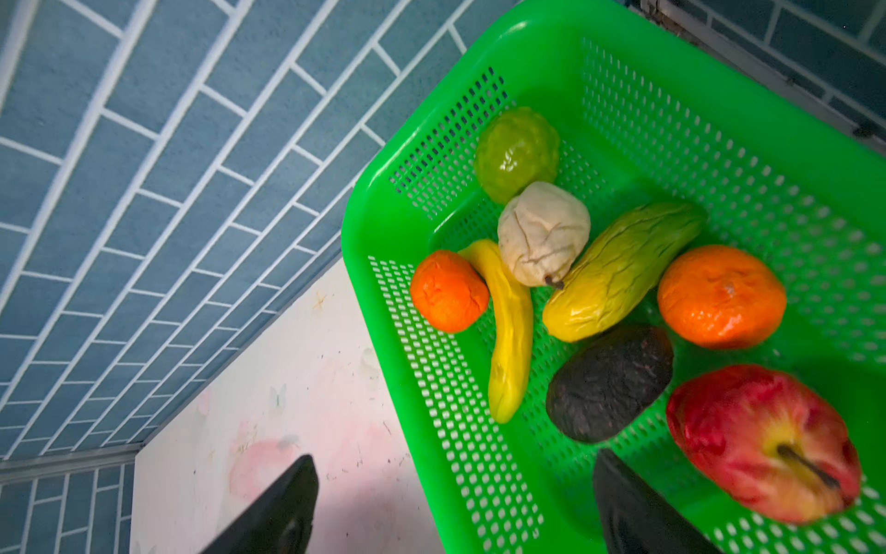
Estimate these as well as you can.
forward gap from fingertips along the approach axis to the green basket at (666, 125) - 6.5 inches
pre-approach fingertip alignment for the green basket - Right: 5.7 inches, up: 3.3 inches
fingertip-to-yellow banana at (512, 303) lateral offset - Right: 2.2 inches
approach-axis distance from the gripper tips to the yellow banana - 6.6 inches
